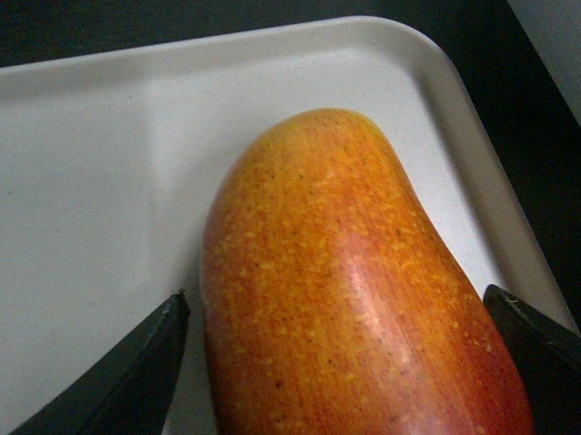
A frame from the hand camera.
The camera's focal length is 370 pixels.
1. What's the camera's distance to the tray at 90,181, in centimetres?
It's 12.5 cm away.
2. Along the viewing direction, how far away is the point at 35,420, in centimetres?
6.1 cm.
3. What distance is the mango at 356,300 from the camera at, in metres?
That's 0.062 m.
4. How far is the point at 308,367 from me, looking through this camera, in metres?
It's 0.060 m away.
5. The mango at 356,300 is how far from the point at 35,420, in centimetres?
It's about 5.7 cm.
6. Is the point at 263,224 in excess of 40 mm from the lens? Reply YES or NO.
YES.
